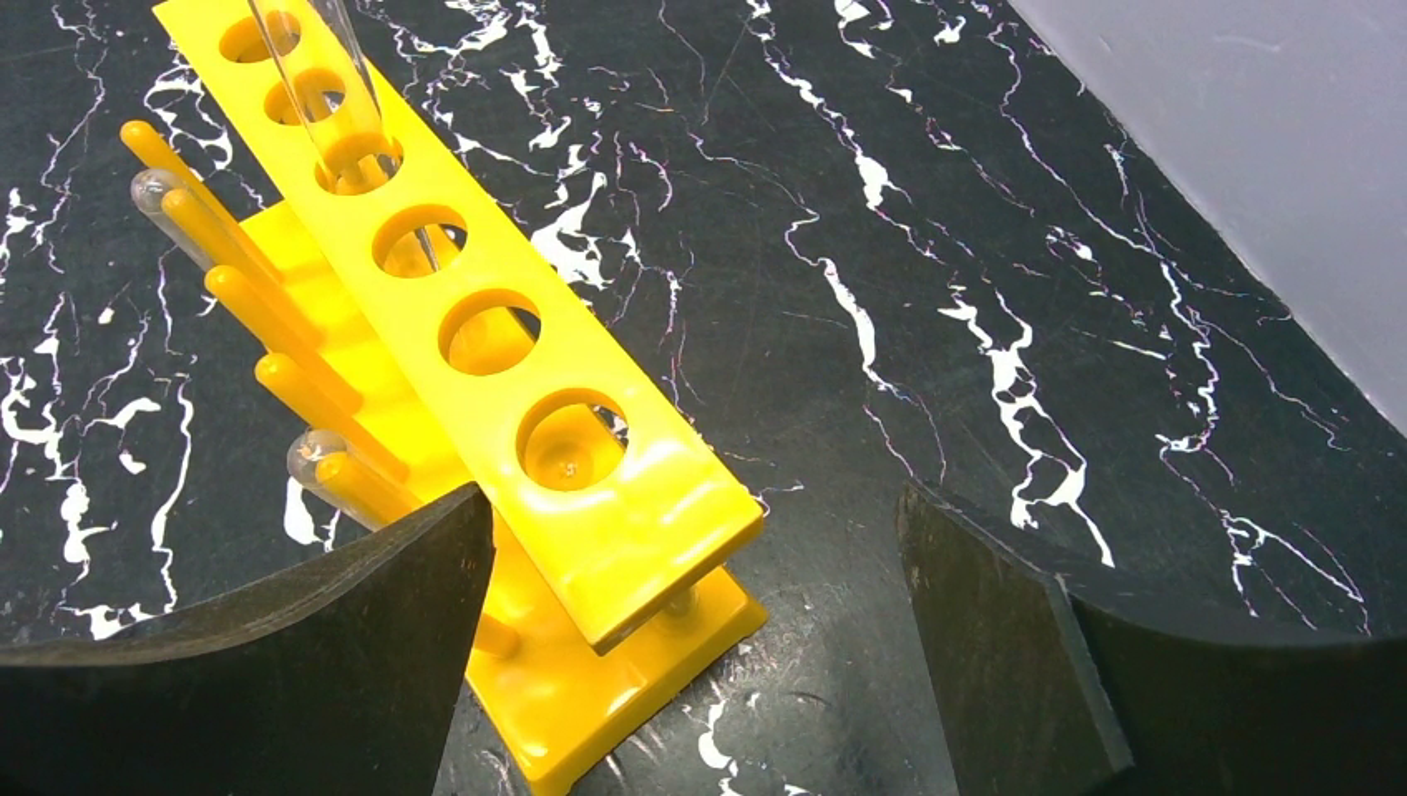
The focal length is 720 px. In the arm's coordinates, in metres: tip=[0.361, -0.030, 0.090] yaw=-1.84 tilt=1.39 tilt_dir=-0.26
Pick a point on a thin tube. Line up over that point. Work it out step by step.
Thin tube: at (331, 83)
Going straight down, the gripper lands at: (666, 490)
Offset right in the image ~ -0.076 m
Offset up in the image ~ 0.089 m
Image right, in the arm's axes = (cos(yaw), sin(yaw)) = (cos(-1.84), sin(-1.84)) = (-0.266, -0.964)
Image up, in the arm's axes = (-sin(yaw), cos(yaw)) = (0.964, -0.266)
Move = offset right * image right + offset up * image up = -0.076 * (-0.266, -0.964) + 0.089 * (0.964, -0.266) = (0.106, 0.050) m
Goal = tip + move = (0.361, -0.030) + (0.106, 0.050) = (0.467, 0.020) m
Length of the move = sqrt(0.106**2 + 0.050**2) = 0.117 m
Lined up before the move (within 0.02 m)? 0.117 >= 0.02, so no
